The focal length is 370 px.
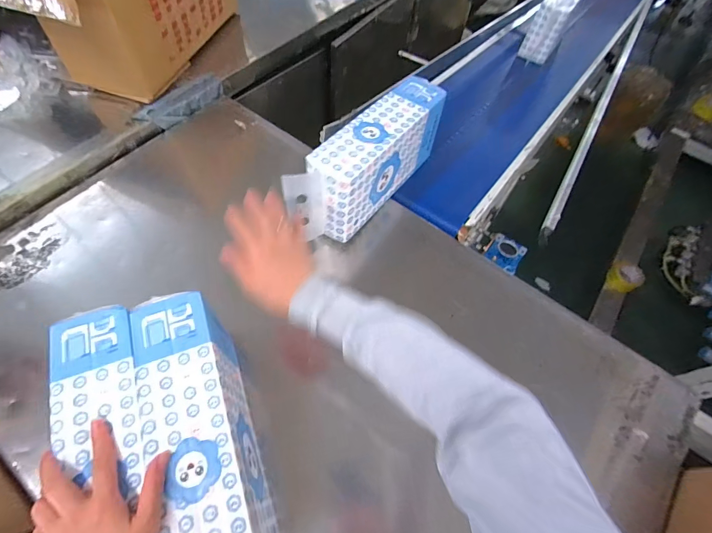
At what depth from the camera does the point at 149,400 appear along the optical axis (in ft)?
1.39

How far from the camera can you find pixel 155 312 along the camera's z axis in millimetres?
474

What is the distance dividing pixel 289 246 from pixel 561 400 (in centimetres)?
49.2

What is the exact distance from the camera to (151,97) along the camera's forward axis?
32.36 inches

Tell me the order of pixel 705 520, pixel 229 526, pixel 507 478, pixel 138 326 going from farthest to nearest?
1. pixel 705 520
2. pixel 138 326
3. pixel 229 526
4. pixel 507 478

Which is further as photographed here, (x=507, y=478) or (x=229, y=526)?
(x=229, y=526)

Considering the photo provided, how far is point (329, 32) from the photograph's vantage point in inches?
44.02

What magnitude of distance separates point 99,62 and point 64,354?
2.063ft

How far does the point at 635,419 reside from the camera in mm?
588

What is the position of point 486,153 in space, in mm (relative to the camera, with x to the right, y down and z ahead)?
(319, -279, 901)

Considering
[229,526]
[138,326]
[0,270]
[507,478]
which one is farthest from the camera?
[0,270]

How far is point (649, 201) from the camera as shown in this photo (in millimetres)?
1575

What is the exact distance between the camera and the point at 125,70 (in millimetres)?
747

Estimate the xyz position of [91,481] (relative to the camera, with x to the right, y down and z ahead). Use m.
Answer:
(-0.262, 0.212, 0.378)

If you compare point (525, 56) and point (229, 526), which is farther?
point (525, 56)

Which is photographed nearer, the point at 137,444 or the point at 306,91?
the point at 137,444

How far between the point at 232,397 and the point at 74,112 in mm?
864

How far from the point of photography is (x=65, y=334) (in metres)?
0.45

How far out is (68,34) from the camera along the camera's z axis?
708 mm

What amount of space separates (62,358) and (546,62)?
55.73 inches

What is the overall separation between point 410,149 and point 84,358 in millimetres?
599

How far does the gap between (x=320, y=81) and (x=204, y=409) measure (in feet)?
3.62

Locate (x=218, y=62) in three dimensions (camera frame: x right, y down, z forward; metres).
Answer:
(-0.352, -0.526, 0.936)
